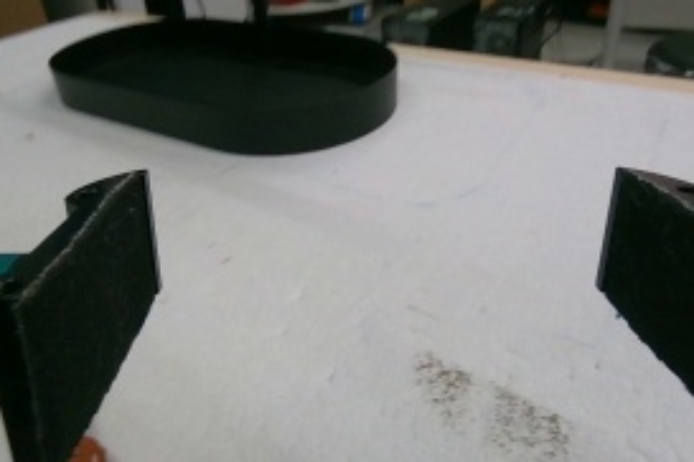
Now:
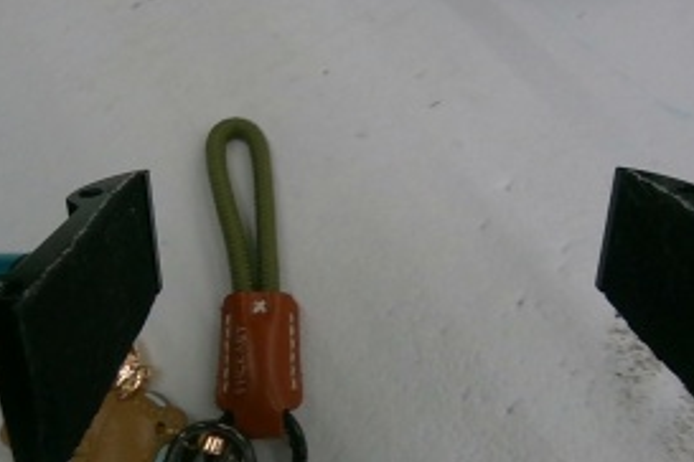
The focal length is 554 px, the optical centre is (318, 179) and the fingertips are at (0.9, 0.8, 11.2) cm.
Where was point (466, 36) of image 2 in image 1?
[246, 209]
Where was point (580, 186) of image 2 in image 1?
[362, 275]
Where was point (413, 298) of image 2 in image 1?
[228, 408]
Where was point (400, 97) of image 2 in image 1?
[196, 265]
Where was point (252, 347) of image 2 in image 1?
out of view
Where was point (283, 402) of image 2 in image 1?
out of view
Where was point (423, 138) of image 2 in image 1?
[220, 286]
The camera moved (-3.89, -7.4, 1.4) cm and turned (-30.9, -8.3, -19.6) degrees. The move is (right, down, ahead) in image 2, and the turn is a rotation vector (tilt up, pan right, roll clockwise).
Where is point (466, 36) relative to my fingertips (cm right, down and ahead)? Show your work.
Same point in image 1: (246, 209)
Lens distortion: small
Without the rotation = (246, 209) rotated by (30.9, 8.3, 19.6) degrees = (373, -122)
Disparity in y = -122 - 36 = -158 px
Pixels from centre = -122 - 179 = -301 px
Depth = (focal length * move down - pixels from centre * move ahead) / disparity = (554 * (-7.4) - (-301) * 1.4) / (-158) = (-4099.6 - (-421.4)) / (-158) = -3678.2 / (-158) = 23.3 cm
Right of the camera = (x - centre x) * depth / focal length = (466 - 318) * 23.3 / 554 = 6.2 cm
Down from the camera = (y - centre y) * depth / focal length = (36 - 179) * 23.3 / 554 = -6.0 cm
From the fingertips = (right, down, depth) - fingertips = (6.2, -6.0, 23.3) - (0.9, 0.8, 11.2) = (5.3, -6.8, 12.1) cm
Is that point where the fingertips would close? no
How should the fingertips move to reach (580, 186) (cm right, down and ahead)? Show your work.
Same point in image 1: (362, 275)
Lens distortion: small
Without the rotation = (362, 275) rotated by (30.9, 8.3, 19.6) degrees = (465, -4)
Disparity in y = -4 - 186 = -190 px
Pixels from centre = -4 - 179 = -183 px
Depth = (focal length * move down - pixels from centre * move ahead) / disparity = (554 * (-7.4) - (-183) * 1.4) / (-190) = (-4099.6 - (-256.2)) / (-190) = -3843.4 / (-190) = 20.2 cm
Right of the camera = (x - centre x) * depth / focal length = (580 - 318) * 20.2 / 554 = 9.6 cm
Down from the camera = (y - centre y) * depth / focal length = (186 - 179) * 20.2 / 554 = 0.3 cm
From the fingertips = (right, down, depth) - fingertips = (9.6, 0.3, 20.2) - (0.9, 0.8, 11.2) = (8.7, -0.5, 9.0) cm
Is that point where the fingertips would close? no
